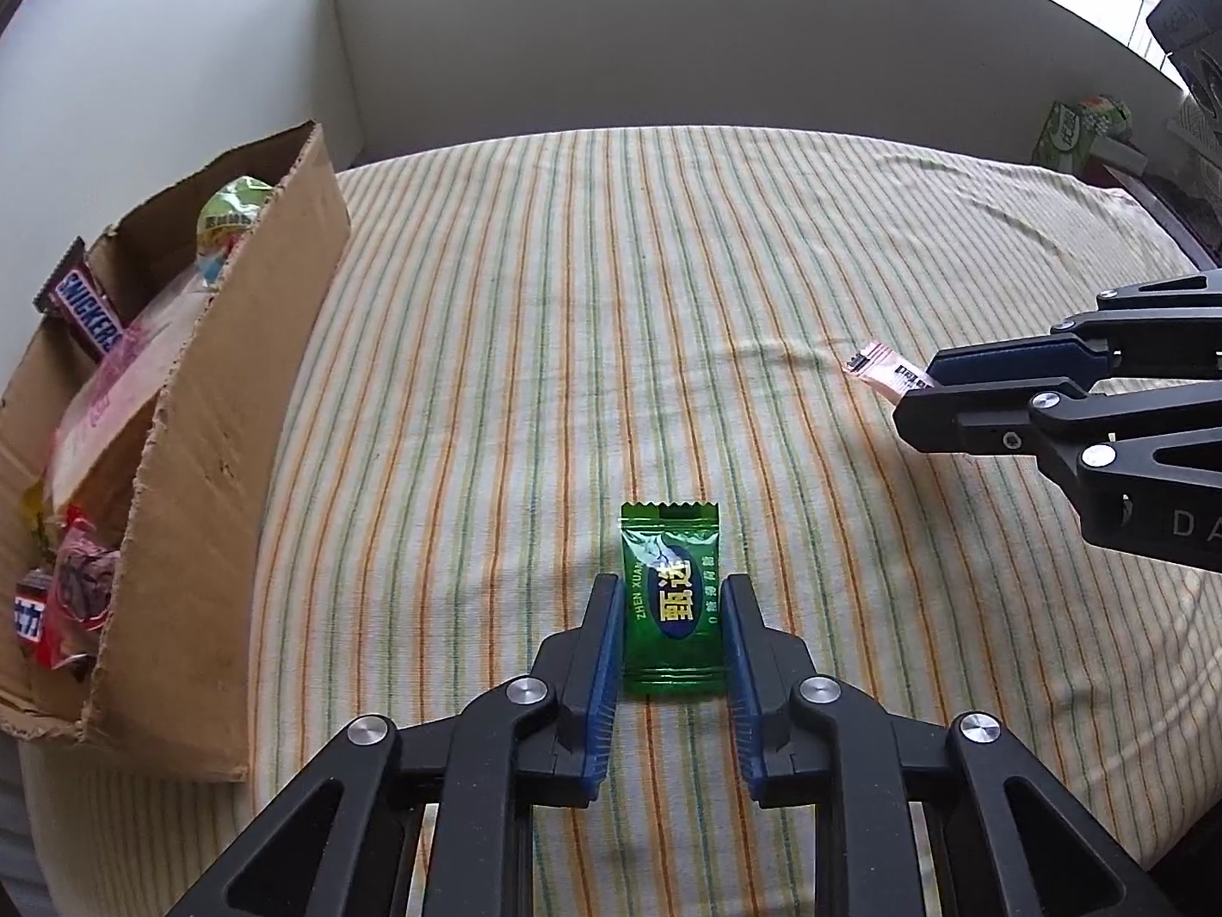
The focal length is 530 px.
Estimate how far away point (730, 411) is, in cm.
16.2
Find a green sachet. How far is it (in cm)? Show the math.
Location: (670, 543)
Edge pixels: (670, 504), (674, 692)
Span in pixels = √((674 - 670)² + (692 - 504)²) = 188 px
Real span ≈ 4.4 cm
Distance from the camera = focal length × real span / span in pixels = 530 × 4.4 / 188 = 12.4 cm
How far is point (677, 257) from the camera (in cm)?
20.3
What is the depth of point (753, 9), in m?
0.495
